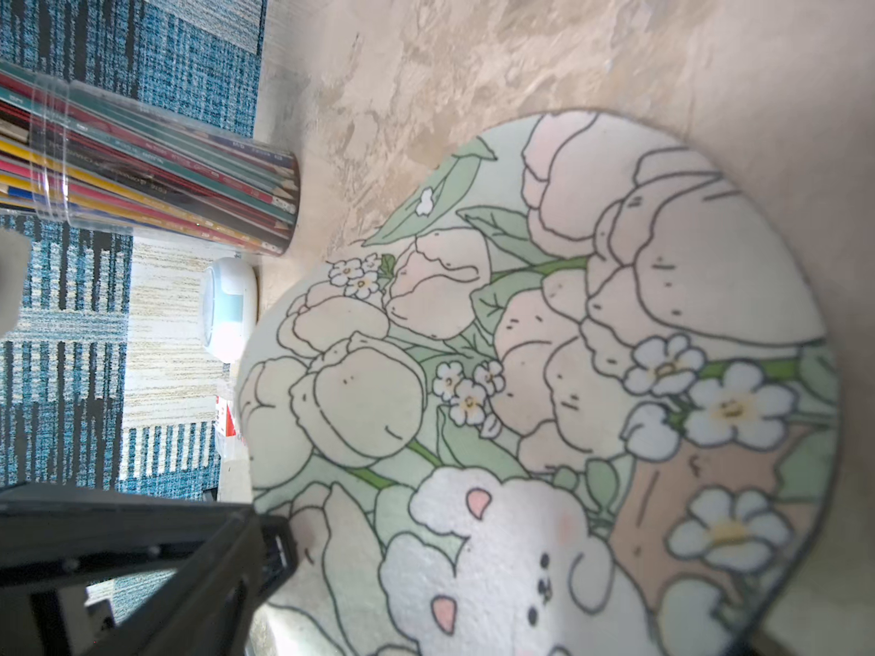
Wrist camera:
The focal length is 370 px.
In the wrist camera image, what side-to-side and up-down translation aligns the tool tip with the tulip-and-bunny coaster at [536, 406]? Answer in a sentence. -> Move the gripper 3.1 cm right and 2.5 cm up.
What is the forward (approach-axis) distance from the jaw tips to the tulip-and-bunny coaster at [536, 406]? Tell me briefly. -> Approximately 1.8 cm.
